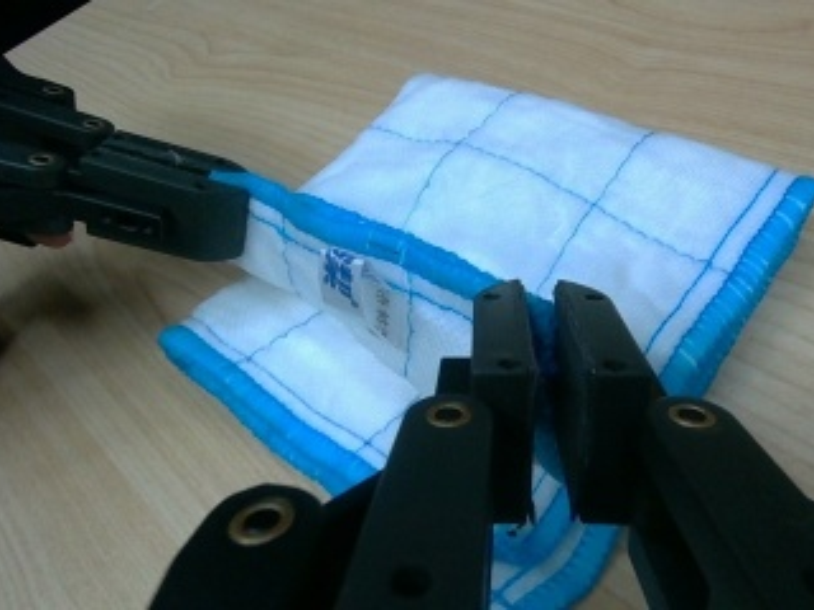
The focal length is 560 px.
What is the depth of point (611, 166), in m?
0.15
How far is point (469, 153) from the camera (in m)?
0.16
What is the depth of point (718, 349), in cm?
13.0
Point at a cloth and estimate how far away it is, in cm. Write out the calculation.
Position in the image: (497, 184)
Edges: (164, 343), (785, 172)
Span in pixels = sqrt((785 - 164)**2 + (343 - 172)**2) = 644 px
Physical span ~ 17.7 cm
Depth = focal length * physical span / span in pixels = 560 * 17.7 / 644 = 15.4 cm
